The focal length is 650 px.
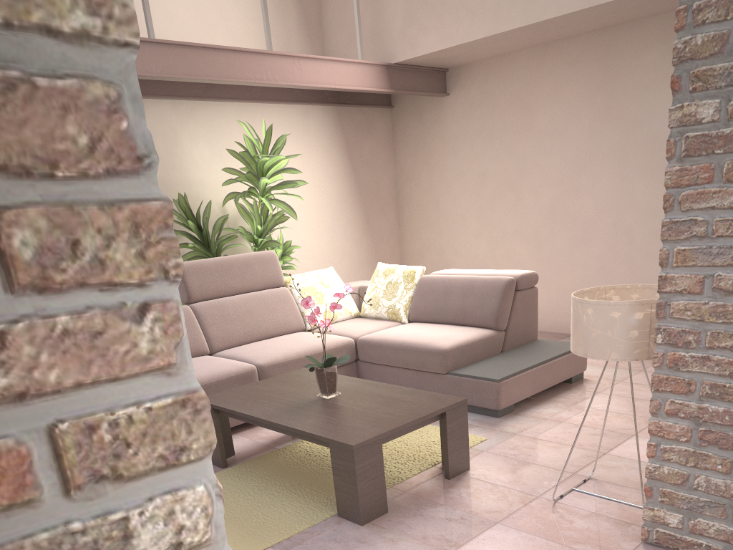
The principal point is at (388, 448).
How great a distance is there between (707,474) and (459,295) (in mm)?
2571

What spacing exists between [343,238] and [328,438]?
4.07m

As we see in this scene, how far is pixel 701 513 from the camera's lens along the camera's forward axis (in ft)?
6.99

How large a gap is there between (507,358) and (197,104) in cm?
312

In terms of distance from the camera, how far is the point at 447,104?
19.0 feet

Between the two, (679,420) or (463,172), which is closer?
(679,420)

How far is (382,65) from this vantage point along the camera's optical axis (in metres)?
5.20

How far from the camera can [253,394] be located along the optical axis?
10.8 ft

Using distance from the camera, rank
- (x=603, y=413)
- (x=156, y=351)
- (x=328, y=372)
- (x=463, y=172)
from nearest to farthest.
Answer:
(x=156, y=351), (x=328, y=372), (x=603, y=413), (x=463, y=172)

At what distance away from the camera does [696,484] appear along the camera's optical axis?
2114mm

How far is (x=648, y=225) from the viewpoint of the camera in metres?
4.89

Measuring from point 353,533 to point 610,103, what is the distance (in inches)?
161

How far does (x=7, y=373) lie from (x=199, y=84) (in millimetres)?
5334

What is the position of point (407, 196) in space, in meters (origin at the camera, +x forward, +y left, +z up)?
(6.44, -0.19, 2.50)

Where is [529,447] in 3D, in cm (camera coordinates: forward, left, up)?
(326, -71, 1)

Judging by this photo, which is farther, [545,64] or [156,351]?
[545,64]

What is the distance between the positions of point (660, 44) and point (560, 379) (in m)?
2.50

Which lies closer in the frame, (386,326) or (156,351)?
(156,351)

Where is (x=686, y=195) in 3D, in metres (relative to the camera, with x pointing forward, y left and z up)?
(1.87, -0.86, 0.73)

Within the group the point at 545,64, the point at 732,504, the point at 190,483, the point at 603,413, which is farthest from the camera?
the point at 545,64

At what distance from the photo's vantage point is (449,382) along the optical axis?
3.86m

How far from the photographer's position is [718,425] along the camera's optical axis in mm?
2012

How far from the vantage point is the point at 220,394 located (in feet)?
11.0
